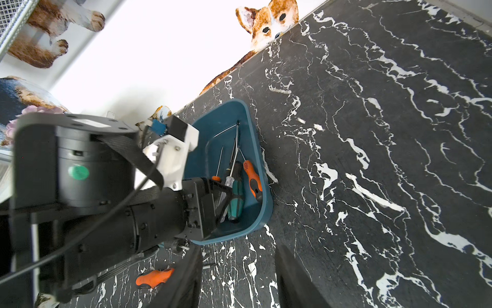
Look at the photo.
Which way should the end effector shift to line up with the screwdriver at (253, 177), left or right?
right
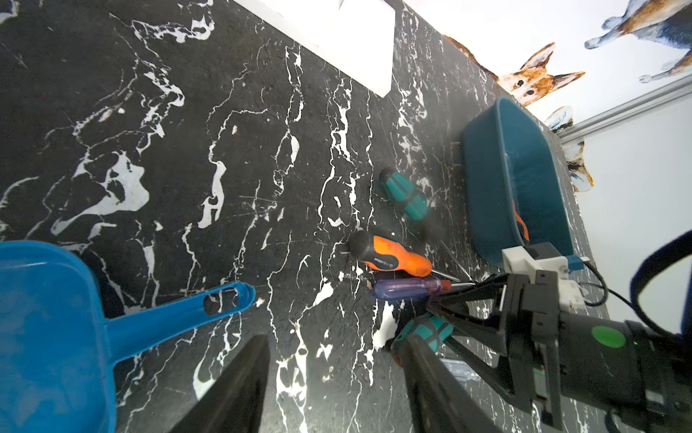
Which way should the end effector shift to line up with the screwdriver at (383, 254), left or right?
right
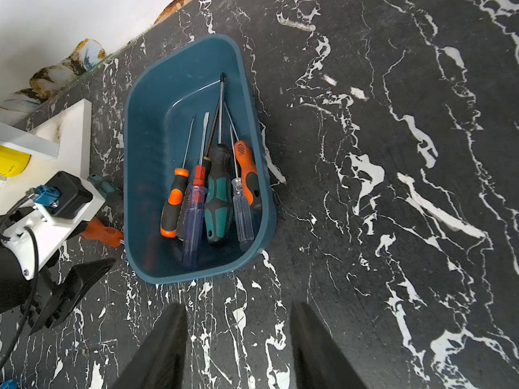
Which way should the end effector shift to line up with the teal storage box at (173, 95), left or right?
left
